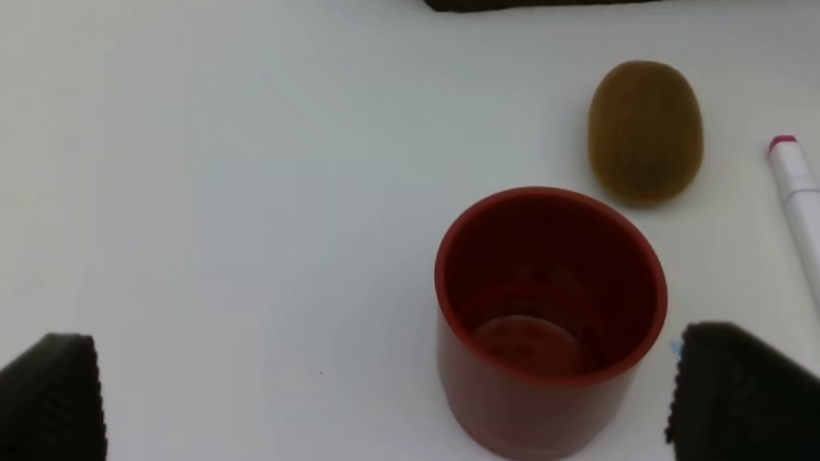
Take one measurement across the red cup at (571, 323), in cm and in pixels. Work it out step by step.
Real span ≈ 8.0 cm
Opposite edges: (439, 328), (663, 320)
Span in pixels = √((663 − 439)² + (328 − 320)²) = 224 px
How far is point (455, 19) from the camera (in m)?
0.55
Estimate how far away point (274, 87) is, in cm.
51.8
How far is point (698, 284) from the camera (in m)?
0.42
